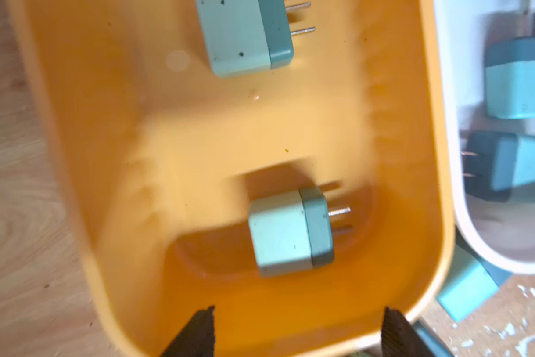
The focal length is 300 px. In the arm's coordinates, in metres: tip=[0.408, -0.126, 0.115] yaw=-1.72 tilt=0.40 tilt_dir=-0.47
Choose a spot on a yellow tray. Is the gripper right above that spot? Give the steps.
Yellow tray: pixel (171, 142)
Going straight down, the gripper lands at: (277, 238)
Offset right in the picture ≈ -0.063 m
Offset up in the picture ≈ 0.051 m
Picture right, in the arm's axes = (cos(yaw), sin(yaw)) = (cos(-1.72), sin(-1.72)) = (-0.149, -0.989)
Picture up, in the arm's axes = (-sin(yaw), cos(yaw)) = (0.989, -0.149)
Move = offset right · picture right + offset up · picture up = -0.063 · (-0.149, -0.989) + 0.051 · (0.989, -0.149) = (0.060, 0.055) m
New position = tip + move = (0.408, -0.126) + (0.060, 0.055) = (0.468, -0.071) m
Length of the move = √(0.060² + 0.055²) = 0.081 m
Lined up (within 0.02 m)? 0.081 ≥ 0.02, so no
